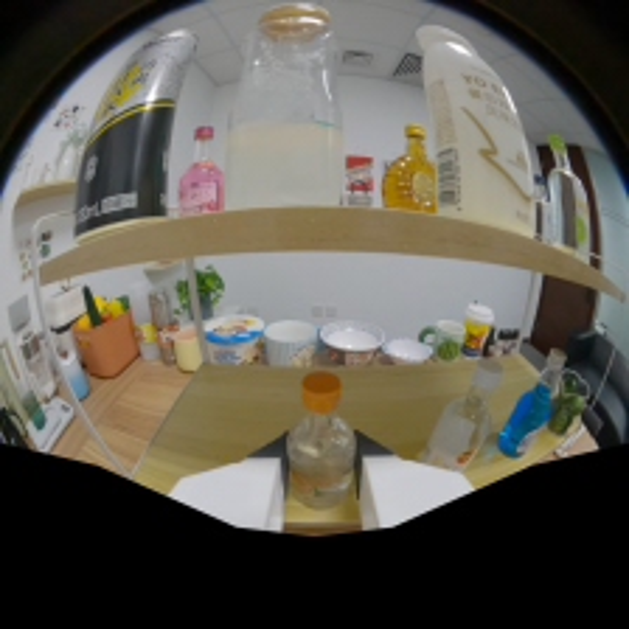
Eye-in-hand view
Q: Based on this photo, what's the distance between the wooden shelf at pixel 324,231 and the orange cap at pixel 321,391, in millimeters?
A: 63 millimeters
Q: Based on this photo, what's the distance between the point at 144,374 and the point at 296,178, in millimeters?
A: 642 millimeters
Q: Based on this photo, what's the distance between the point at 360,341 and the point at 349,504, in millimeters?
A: 444 millimeters
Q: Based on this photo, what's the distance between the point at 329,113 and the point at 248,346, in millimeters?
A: 478 millimeters
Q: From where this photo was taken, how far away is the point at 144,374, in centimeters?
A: 50.5 centimeters
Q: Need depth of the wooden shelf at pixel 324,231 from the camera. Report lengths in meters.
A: 0.054 meters
